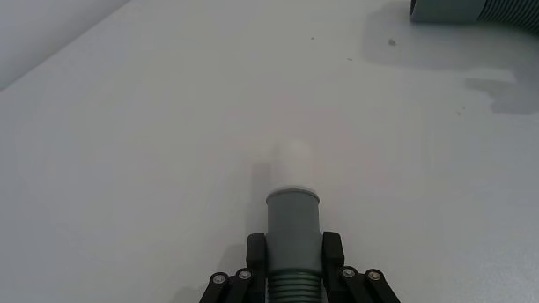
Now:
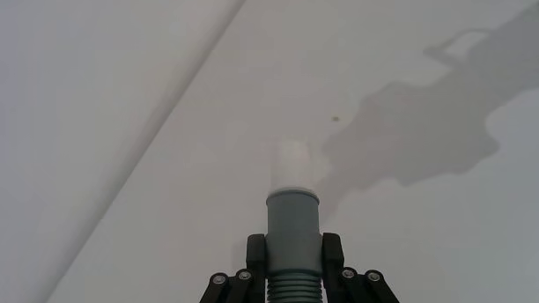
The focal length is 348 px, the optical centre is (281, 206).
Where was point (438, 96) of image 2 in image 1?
[526, 68]
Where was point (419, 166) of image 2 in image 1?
[482, 136]
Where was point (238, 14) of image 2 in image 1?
out of view
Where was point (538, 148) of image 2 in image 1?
out of view
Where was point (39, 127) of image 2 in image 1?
out of view
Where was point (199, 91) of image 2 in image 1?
out of view
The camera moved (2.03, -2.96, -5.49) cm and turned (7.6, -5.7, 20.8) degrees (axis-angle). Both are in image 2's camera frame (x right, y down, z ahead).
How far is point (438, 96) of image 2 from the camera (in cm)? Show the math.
Same point in image 1: (526, 68)
Lens distortion: small
Corrected for the turn = (526, 68) rotated by (-7.6, 5.7, -20.8) degrees = (504, 28)
Shift in y = 28 - 96 = -68 px
Pixels from centre = 28 - 206 = -178 px
Depth = (focal length * move down - pixels from centre * move ahead) / shift = (348 * (-2.96) - (-178) * (-5.49)) / (-68) = (-1030.08 - 977.22) / (-68) = -2007.3 / (-68) = 29.5 cm
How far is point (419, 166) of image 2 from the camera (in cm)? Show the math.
Same point in image 1: (482, 136)
Lens distortion: small
Corrected for the turn = (482, 136) rotated by (-7.6, 5.7, -20.8) degrees = (491, 105)
Shift in x = 491 - 419 = 72 px
Pixels from centre = 491 - 281 = 210 px
Depth = (focal length * move right - pixels from centre * move ahead) / shift = (348 * 2.03 - 210 * (-5.49)) / 72 = (706.44 - (-1152.9)) / 72 = 1859.34 / 72 = 25.8 cm
